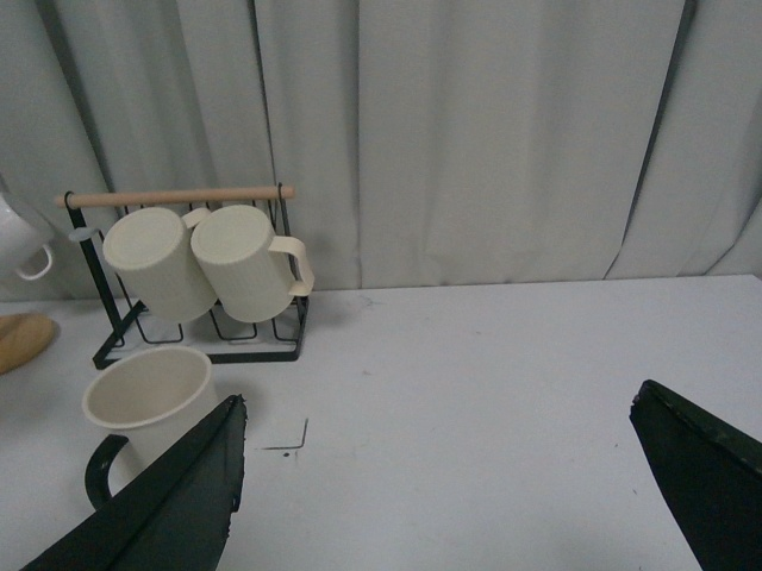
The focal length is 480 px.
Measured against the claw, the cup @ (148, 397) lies left.
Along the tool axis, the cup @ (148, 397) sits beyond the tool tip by 23.2 centimeters.
